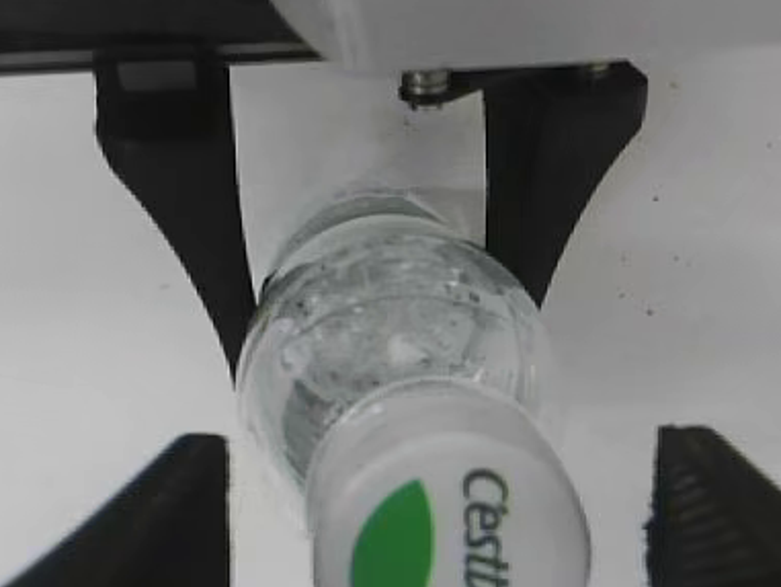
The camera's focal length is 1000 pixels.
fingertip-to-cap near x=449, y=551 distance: 1.2 cm
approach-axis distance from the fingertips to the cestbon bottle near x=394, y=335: 4.0 cm
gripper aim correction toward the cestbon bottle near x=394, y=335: left 0.8 cm, up 0.3 cm
